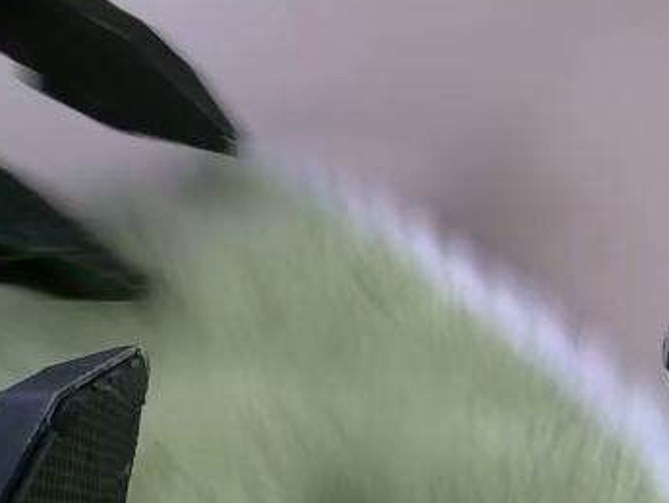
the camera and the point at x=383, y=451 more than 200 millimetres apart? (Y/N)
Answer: N
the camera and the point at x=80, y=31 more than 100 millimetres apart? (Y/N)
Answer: Y
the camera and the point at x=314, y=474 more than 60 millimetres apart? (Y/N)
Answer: Y
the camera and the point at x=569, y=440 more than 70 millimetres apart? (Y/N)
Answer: Y
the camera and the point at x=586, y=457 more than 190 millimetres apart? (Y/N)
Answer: N
